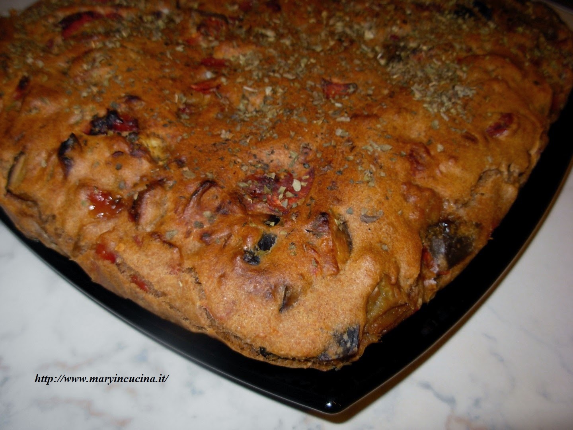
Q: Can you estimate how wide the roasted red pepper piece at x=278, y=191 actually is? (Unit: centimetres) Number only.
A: 1.6
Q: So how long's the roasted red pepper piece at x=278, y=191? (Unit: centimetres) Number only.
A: 2.7
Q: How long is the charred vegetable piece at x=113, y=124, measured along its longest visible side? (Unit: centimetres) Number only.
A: 2.1
